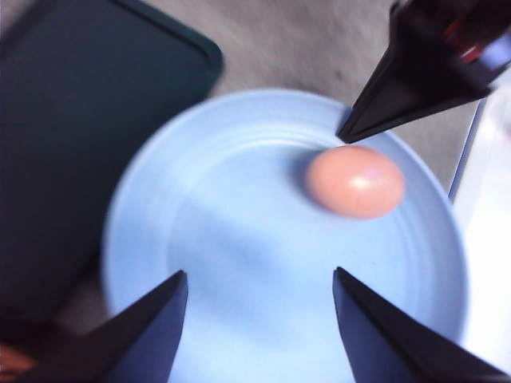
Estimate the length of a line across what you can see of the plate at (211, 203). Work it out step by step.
Real span ≈ 20.8 cm
Edge pixels: (104, 236), (459, 236)
Span in the image = 459 - 104 = 355 px
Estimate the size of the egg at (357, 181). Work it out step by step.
Real span ≈ 5.7 cm
Edge pixels: (307, 169), (403, 193)
Span in the image = sqrt((403 - 307)^2 + (193 - 169)^2) = 99 px
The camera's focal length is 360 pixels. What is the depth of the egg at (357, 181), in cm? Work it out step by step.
Distance = focal length * real span / span in the image = 360 * 5.7 / 99 = 20.7 cm
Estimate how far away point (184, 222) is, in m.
0.229
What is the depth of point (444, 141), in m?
0.326
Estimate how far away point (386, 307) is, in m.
0.097
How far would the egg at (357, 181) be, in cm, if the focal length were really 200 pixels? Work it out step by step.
Distance = focal length * real span / span in the image = 200 * 5.7 / 99 = 11.5 cm
